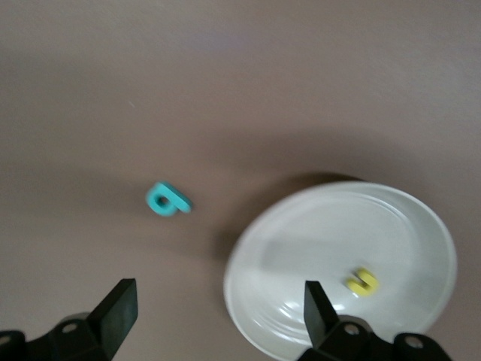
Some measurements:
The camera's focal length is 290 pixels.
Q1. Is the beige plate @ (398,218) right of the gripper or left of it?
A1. right

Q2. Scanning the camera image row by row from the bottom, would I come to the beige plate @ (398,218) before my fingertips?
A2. no

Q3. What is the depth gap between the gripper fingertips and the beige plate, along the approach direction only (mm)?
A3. 85

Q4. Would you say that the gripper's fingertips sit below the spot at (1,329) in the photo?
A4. no

